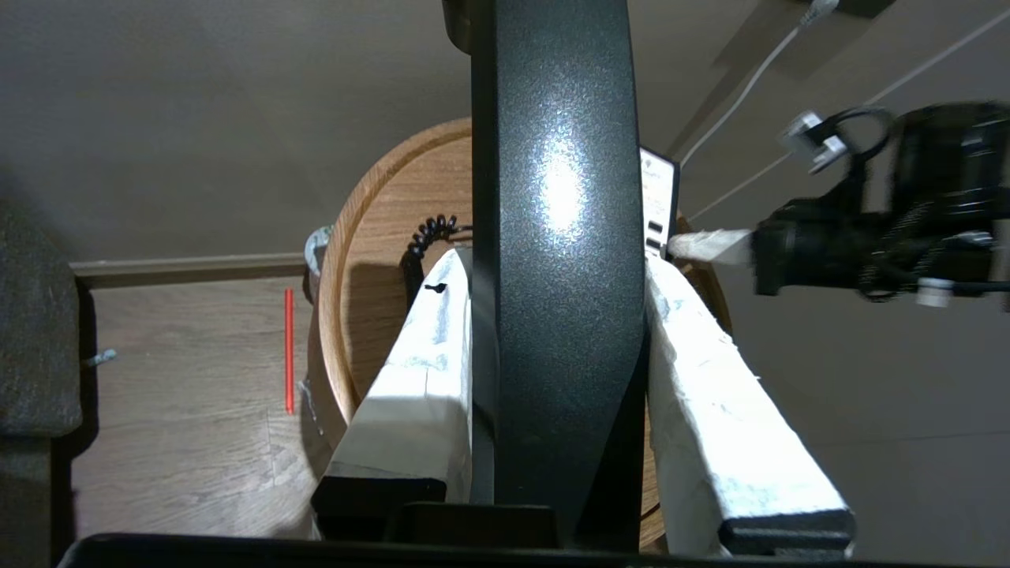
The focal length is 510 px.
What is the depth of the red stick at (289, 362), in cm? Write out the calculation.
Real size: about 24.1 cm
Opposite edges: (289, 288), (289, 414)
Size in pixels = 414 - 288 = 126 px
Depth = focal length * real size / size in pixels = 510 * 24.1 / 126 = 97.5 cm
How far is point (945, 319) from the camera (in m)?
0.701
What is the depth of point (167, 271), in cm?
86.6
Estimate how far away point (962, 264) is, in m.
0.301
